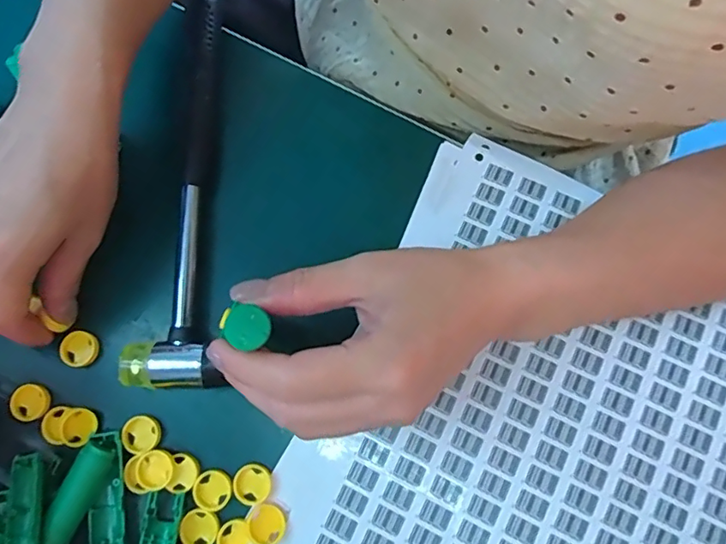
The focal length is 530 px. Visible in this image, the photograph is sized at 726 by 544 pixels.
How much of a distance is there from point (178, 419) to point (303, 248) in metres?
0.118

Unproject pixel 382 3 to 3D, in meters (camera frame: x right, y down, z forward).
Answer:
(0.010, -0.147, 0.290)

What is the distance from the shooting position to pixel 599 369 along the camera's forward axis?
0.951 feet

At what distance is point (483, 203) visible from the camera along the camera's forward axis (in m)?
0.309

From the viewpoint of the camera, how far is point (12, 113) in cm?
23.6

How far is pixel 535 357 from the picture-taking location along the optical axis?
0.958 ft

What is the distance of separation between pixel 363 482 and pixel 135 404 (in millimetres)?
131

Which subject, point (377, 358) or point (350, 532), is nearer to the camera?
point (377, 358)

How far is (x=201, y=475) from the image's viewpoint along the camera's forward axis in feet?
0.898

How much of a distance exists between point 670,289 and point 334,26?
28.3 cm

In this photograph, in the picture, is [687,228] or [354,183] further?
[354,183]

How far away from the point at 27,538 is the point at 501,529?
0.232m

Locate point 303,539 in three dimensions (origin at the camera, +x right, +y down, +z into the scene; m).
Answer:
(-0.030, 0.136, 0.270)

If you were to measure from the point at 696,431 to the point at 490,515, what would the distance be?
0.369 feet

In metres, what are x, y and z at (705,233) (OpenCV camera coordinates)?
(0.157, -0.018, 0.259)

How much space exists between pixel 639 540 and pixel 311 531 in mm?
160

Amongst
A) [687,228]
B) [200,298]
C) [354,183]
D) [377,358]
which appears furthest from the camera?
[354,183]

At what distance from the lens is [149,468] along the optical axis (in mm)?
269

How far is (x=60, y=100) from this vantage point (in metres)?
0.227

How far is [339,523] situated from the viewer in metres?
0.271

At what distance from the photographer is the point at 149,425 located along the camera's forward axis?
28.0 centimetres

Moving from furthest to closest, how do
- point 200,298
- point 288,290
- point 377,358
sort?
point 200,298
point 288,290
point 377,358

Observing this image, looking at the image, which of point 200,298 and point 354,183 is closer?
point 200,298
